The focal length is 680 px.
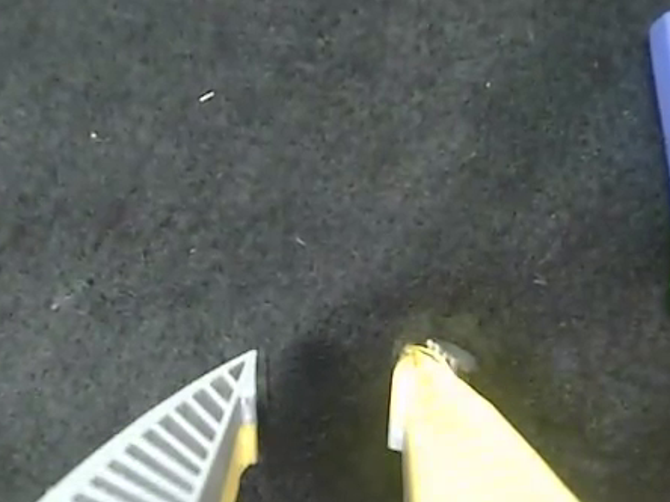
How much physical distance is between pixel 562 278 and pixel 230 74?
0.076m

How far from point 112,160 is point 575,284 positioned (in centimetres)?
9.4

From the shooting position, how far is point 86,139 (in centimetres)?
13.7

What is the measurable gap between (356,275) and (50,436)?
69mm

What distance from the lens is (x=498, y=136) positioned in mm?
137

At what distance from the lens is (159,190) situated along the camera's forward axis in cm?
13.6

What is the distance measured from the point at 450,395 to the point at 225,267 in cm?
5.1

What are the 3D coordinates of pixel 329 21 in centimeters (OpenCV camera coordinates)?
(-0.1, -4.5, 13.8)

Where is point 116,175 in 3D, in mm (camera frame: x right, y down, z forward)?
(-44, -15, 136)

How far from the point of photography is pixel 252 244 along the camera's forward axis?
136 millimetres

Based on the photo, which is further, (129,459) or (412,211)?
(412,211)

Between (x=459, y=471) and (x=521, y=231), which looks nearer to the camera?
(x=459, y=471)

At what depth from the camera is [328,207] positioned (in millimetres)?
136

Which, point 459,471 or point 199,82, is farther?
point 199,82

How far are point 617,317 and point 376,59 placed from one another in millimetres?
68

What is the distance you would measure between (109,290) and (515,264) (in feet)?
0.264

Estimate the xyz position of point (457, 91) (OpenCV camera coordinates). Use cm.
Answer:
(2.4, -3.1, 13.7)

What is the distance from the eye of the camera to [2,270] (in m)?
0.136

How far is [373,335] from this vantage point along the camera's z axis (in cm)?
13.5

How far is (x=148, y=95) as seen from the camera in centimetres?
13.7

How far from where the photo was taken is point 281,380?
13.5 cm
